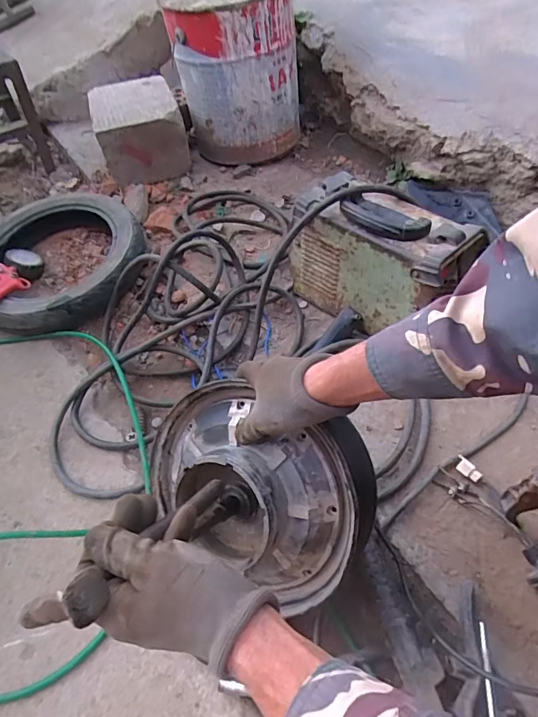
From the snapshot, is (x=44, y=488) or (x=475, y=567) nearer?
(x=475, y=567)

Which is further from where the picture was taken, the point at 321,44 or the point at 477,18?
the point at 321,44

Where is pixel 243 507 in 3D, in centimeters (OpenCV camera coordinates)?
(-2.7, 16.0, 50.0)

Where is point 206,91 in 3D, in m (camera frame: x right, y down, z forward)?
(-0.135, -0.571, 0.999)

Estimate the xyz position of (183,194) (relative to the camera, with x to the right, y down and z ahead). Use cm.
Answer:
(-19.6, -37.9, 107.4)

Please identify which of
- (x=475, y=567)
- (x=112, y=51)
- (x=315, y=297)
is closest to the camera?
(x=475, y=567)

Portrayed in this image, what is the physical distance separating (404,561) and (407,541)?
24mm

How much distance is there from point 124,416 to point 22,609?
0.947ft

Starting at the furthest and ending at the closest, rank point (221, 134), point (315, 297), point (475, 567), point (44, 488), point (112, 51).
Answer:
point (112, 51) > point (221, 134) > point (315, 297) > point (44, 488) > point (475, 567)

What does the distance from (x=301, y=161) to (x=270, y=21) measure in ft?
0.983

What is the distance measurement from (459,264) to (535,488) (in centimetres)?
33.5

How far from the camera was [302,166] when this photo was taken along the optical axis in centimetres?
112.4

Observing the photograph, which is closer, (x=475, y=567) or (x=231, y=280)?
(x=475, y=567)

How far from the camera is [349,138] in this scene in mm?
1113

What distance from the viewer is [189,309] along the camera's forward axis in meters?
0.824

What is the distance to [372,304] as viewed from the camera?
75.0cm

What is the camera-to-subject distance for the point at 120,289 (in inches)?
33.50

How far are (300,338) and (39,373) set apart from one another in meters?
0.457

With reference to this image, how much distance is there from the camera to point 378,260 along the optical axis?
682mm

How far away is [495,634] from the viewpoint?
20.80 inches

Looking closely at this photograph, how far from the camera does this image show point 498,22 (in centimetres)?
95.9

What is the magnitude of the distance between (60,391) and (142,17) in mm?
1093

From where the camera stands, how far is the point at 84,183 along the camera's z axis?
3.724 feet
